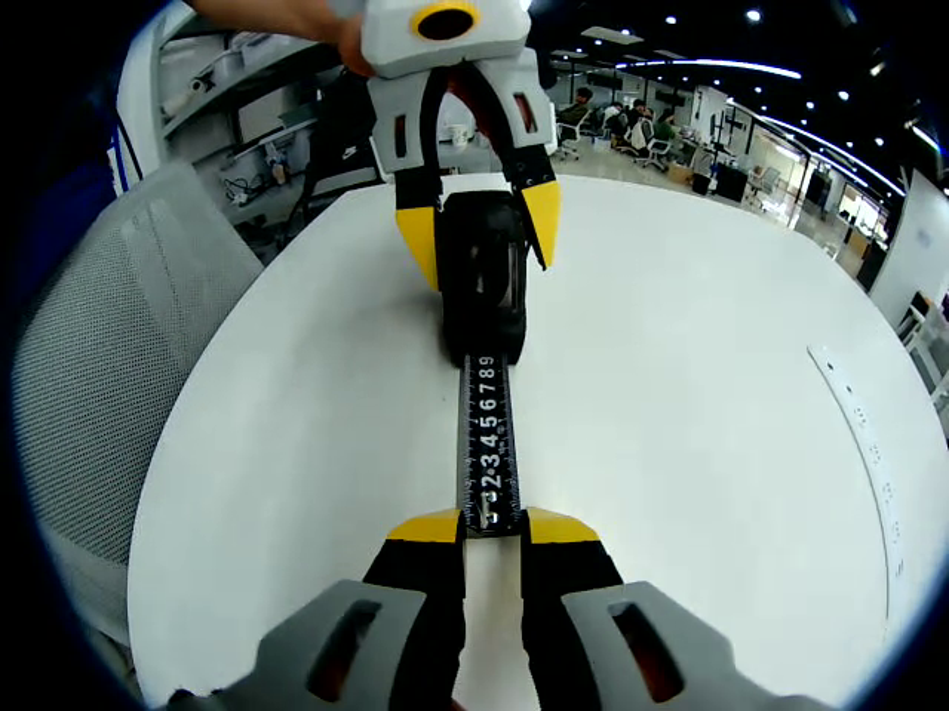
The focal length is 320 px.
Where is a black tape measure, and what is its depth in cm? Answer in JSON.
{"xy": [490, 465], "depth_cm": 12.6}
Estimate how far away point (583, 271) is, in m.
0.255
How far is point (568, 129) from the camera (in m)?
3.539
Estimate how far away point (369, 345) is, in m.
0.201
